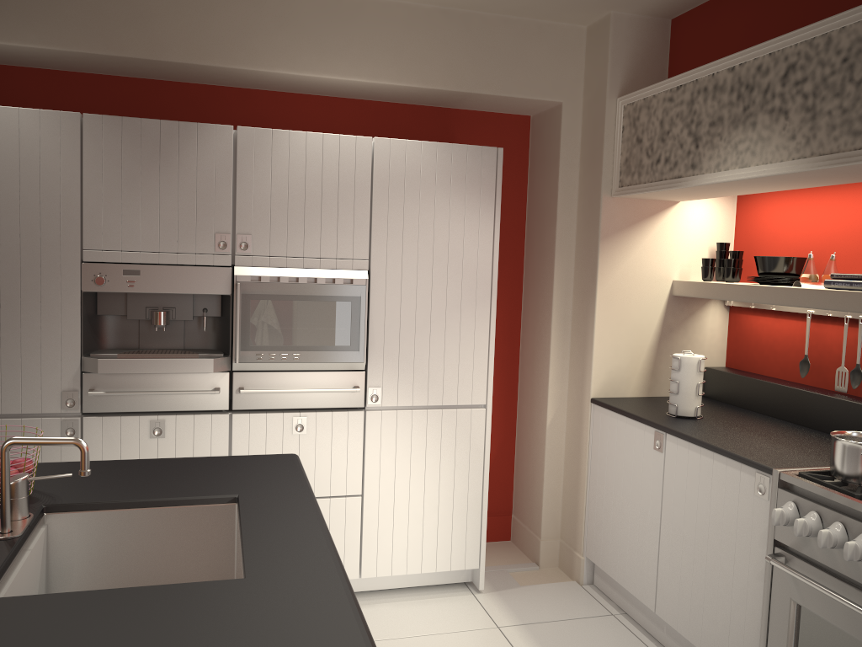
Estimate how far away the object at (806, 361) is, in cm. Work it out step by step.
Endpoints: (847, 314), (838, 391)
True span: about 35.8 cm
Apparent span = sqrt((847 - 838)^2 + (391 - 314)^2) = 78 px
Focal length: about 750 px
Distance = focal length * true span / apparent span = 750 * 35.8 / 78 = 344.2 cm
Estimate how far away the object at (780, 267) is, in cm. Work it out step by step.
Endpoints: (755, 265), (803, 266)
True span: about 23.0 cm
Apparent span = sqrt((803 - 755)^2 + (266 - 265)^2) = 48 px
Distance = focal length * true span / apparent span = 750 * 23.0 / 48 = 359.4 cm
